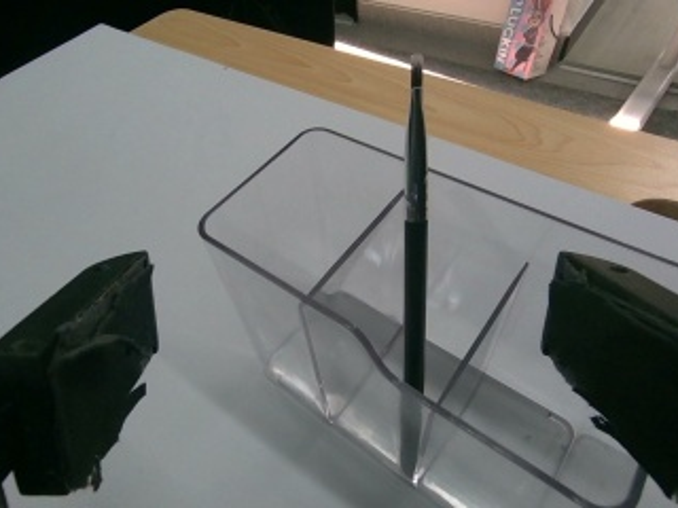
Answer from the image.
Identify the one closer to the camera: the thin black brush seen at column 414, row 244 or the spot at pixel column 545, row 382. The thin black brush seen at column 414, row 244 is closest.
Seen from the camera, which is farther off, the spot at pixel column 469, row 413 or the spot at pixel column 170, row 128? The spot at pixel column 170, row 128 is further.
Depth estimate for the spot at pixel column 316, row 248, please. I'd say 19.7 cm.
Please estimate how far the thin black brush seen at column 414, row 244 lies from the spot at pixel column 246, row 119. I'd say 24.1 cm.
Compared with the spot at pixel column 106, row 51, is the spot at pixel column 246, row 119 farther from the camera? nope
Looking at this photo, what's the depth of the spot at pixel column 259, row 62? 43.7 cm, roughly.
